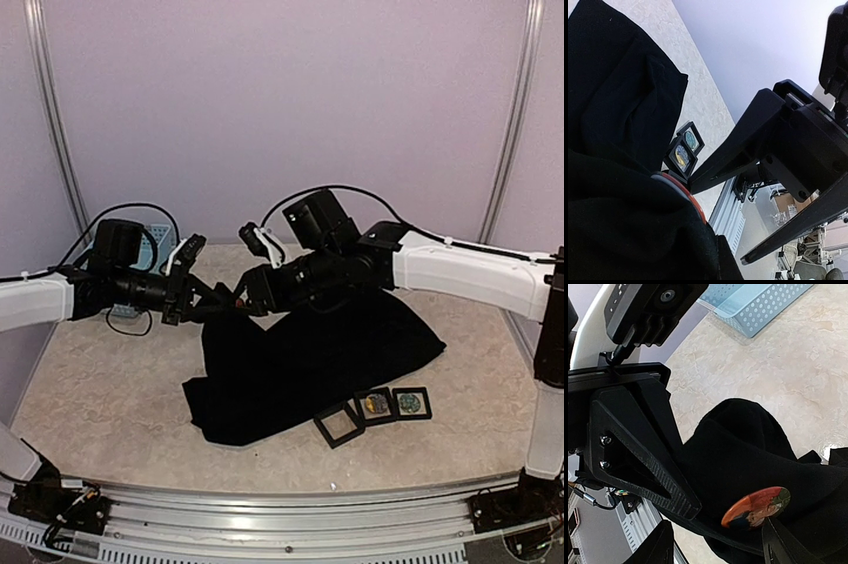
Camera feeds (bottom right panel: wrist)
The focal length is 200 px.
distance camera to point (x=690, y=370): 473 mm
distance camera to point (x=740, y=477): 97 mm
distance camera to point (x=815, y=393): 283 mm
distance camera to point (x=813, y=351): 303 mm
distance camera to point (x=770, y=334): 368 mm
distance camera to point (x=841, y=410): 251 mm
